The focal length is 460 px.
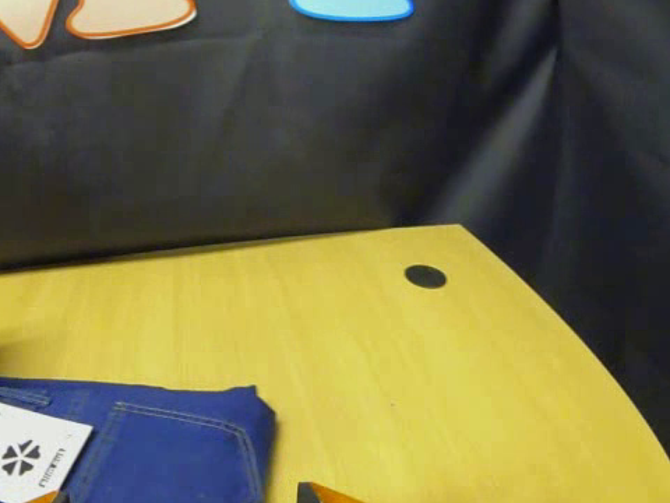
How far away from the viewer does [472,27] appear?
580mm

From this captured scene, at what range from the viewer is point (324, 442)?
33.5 centimetres

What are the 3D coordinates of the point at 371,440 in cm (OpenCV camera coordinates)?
(4.0, 17.0, 34.1)

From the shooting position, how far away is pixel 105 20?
433mm

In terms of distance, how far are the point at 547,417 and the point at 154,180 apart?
22.10 inches

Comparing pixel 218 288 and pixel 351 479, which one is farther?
pixel 218 288

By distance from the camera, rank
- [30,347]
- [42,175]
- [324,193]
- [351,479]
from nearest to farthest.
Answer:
[351,479], [30,347], [42,175], [324,193]

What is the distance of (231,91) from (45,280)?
1.287 ft

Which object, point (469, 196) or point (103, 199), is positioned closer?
point (103, 199)

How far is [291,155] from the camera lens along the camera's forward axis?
0.606m

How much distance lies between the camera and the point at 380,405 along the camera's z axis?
1.241 feet

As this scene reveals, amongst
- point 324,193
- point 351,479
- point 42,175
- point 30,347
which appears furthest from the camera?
point 324,193

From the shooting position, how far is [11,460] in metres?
0.228

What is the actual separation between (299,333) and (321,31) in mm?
427

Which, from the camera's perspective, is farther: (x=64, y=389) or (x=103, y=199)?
(x=103, y=199)

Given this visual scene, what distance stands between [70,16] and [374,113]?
42.1cm

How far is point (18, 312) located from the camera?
457 millimetres

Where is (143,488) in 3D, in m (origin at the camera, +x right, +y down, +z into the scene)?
(-0.113, 0.173, 0.232)

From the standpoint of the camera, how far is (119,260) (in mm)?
595

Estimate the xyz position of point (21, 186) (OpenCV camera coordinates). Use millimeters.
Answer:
(-408, -115, 495)

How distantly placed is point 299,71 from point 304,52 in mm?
32

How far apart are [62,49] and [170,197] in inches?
10.81

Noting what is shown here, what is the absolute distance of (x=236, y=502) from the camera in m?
0.244
